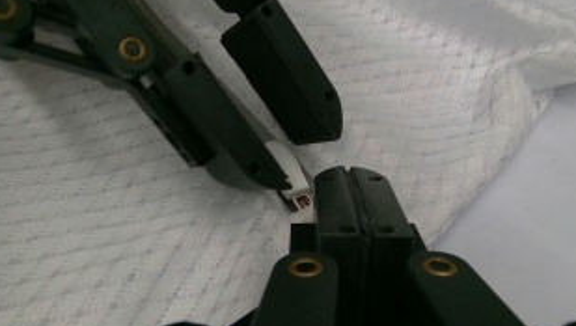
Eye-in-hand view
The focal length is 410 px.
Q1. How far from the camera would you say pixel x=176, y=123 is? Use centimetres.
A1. Maybe 9.5 centimetres.

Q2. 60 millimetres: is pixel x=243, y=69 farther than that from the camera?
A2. Yes.

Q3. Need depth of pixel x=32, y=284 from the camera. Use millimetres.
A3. Its depth is about 108 millimetres.

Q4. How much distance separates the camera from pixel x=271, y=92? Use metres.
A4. Its depth is about 0.113 metres.

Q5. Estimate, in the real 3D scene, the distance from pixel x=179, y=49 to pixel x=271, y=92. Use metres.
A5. Looks like 0.028 metres.

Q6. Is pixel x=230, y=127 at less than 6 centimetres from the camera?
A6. No.

